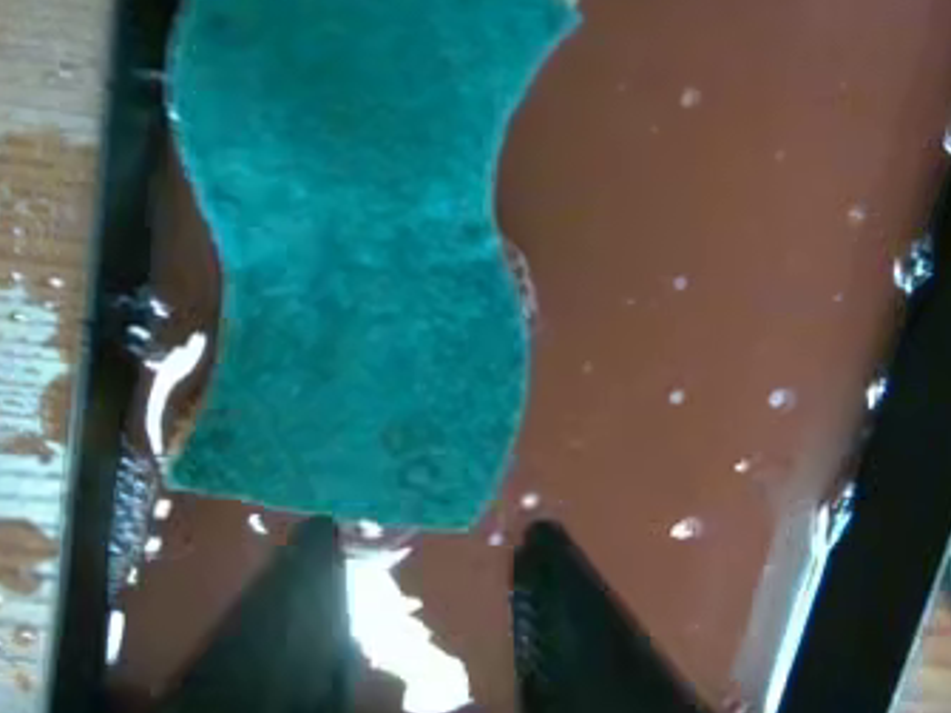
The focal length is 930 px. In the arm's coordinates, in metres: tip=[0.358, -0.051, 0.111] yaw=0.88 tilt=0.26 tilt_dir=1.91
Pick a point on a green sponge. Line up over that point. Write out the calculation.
Green sponge: at (364, 254)
Going straight down, the gripper lands at: (366, 305)
Gap right in the picture ≈ 0.000 m
Gap up in the picture ≈ 0.011 m
Picture right, in the arm's axes = (cos(yaw), sin(yaw)) = (cos(0.88), sin(0.88)) = (0.637, 0.771)
Picture up, in the arm's axes = (-sin(yaw), cos(yaw)) = (-0.771, 0.637)
Move = gap right × picture right + gap up × picture up = 0.000 × (0.637, 0.771) + 0.011 × (-0.771, 0.637) = (-0.008, 0.007) m
Target = tip + move = (0.358, -0.051) + (-0.008, 0.007) = (0.350, -0.044) m
Distance to move = √((-0.008)² + 0.007²) = 0.011 m
Lined up before moving (within 0.02 m)? 0.011 < 0.02, so yes
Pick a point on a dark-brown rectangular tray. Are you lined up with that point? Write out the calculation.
Dark-brown rectangular tray: at (736, 154)
Going straight down, the gripper lands at: (366, 305)
Gap right in the picture ≈ 0.086 m
Gap up in the picture ≈ 0.027 m
Picture right, in the arm's axes = (cos(yaw), sin(yaw)) = (cos(0.88), sin(0.88)) = (0.637, 0.771)
Picture up, in the arm's axes = (-sin(yaw), cos(yaw)) = (-0.771, 0.637)
Move = gap right × picture right + gap up × picture up = 0.086 × (0.637, 0.771) + 0.027 × (-0.771, 0.637) = (0.034, 0.084) m
Target = tip + move = (0.358, -0.051) + (0.034, 0.084) = (0.392, 0.033) m
Distance to move = √(0.034² + 0.084²) = 0.091 m
Lined up (within 0.02 m)? 0.091 ≥ 0.02, so no
